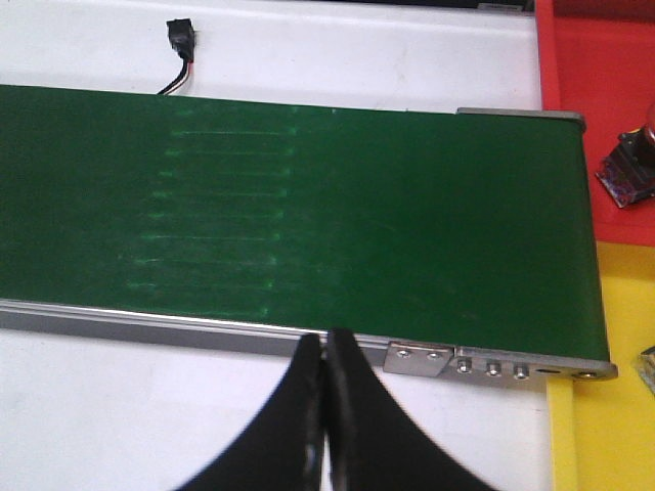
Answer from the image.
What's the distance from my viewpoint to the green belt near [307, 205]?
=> approximately 297 millimeters
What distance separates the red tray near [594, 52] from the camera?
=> approximately 425 millimeters
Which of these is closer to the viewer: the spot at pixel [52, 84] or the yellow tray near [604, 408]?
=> the yellow tray near [604, 408]
